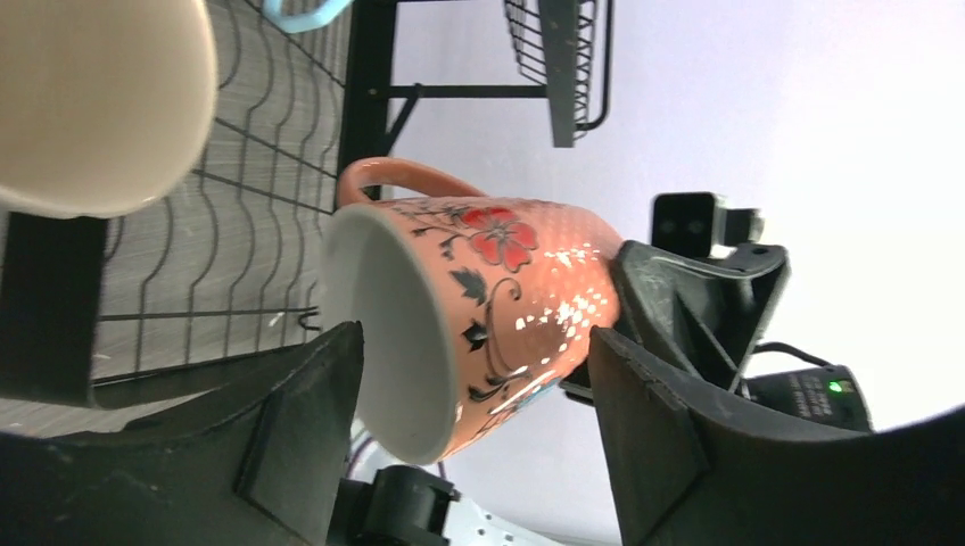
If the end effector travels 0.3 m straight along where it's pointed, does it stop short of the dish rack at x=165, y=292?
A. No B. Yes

A. No

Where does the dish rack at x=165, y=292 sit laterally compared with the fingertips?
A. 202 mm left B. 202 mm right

A. 202 mm left

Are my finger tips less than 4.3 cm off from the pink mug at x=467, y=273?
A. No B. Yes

B. Yes

